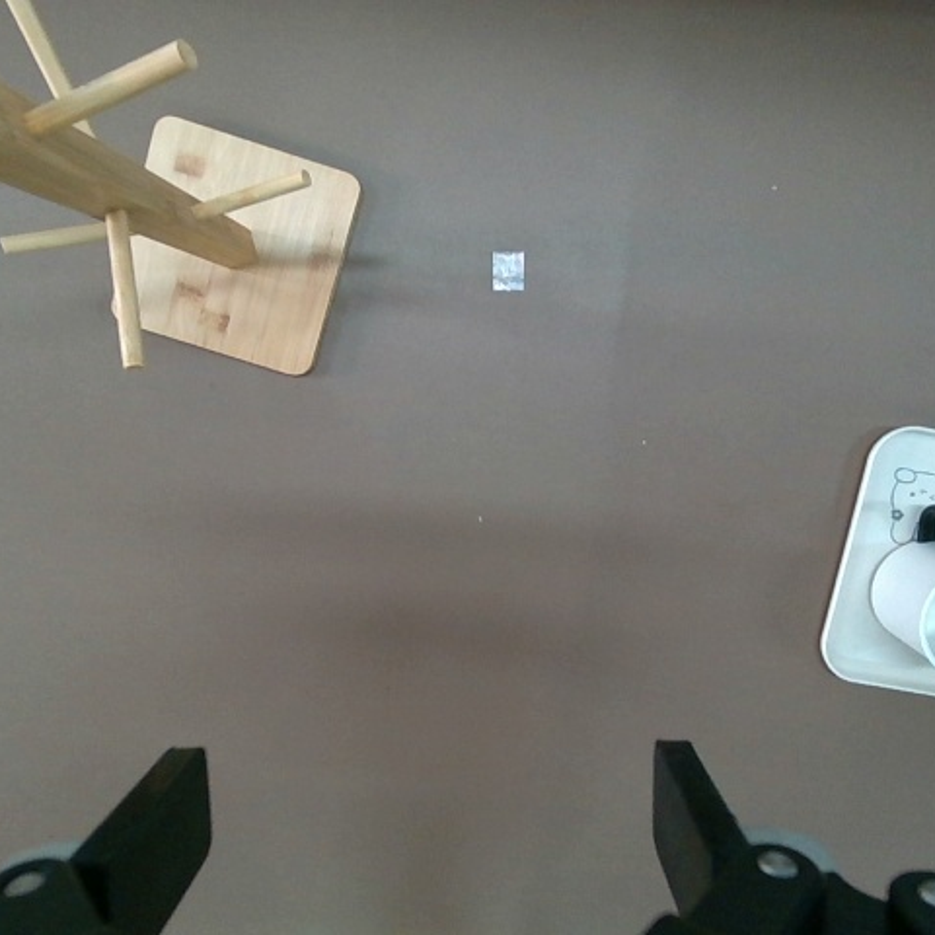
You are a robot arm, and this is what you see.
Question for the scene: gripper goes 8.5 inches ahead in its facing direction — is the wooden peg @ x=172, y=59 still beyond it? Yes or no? No
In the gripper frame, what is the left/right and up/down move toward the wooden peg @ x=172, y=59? Left by 3.8 inches, up by 7.7 inches
